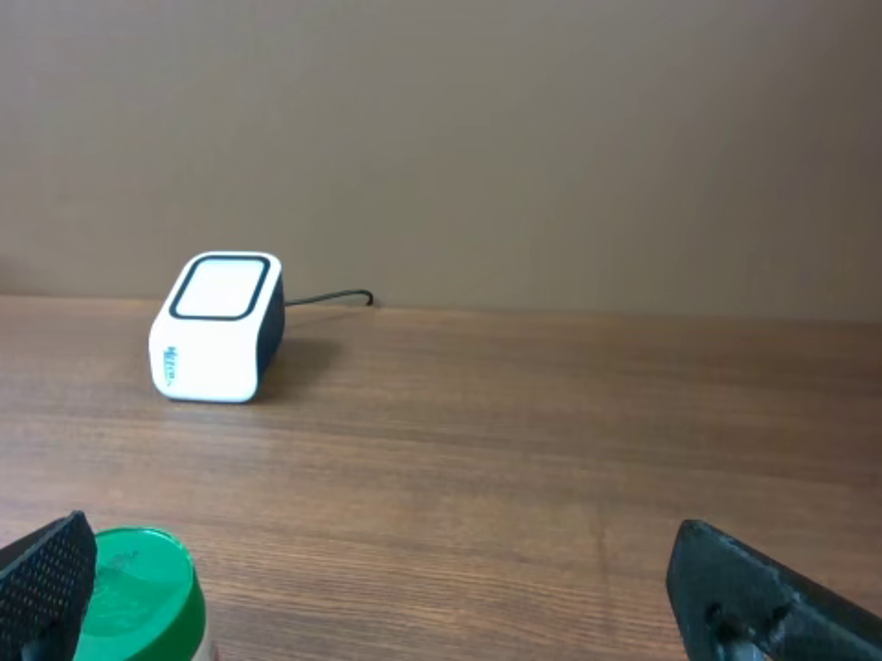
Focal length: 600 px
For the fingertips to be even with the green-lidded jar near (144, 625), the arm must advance 2.8 inches.
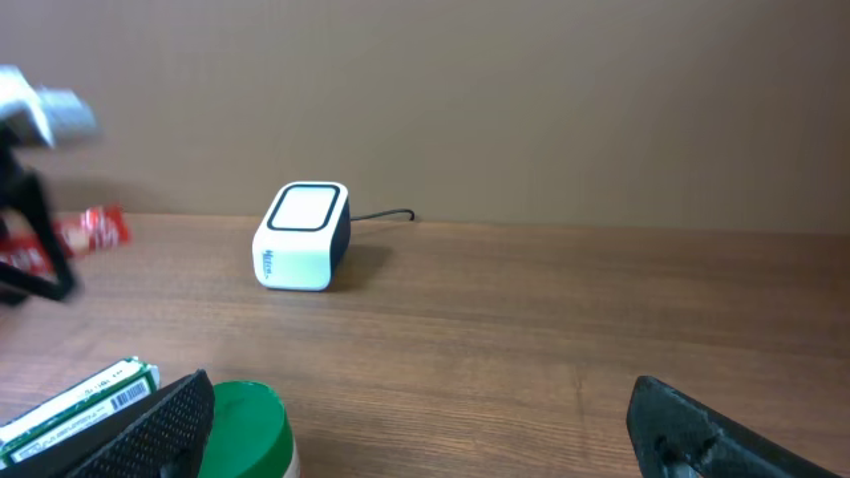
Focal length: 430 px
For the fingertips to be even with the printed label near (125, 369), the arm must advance 7.3 inches.
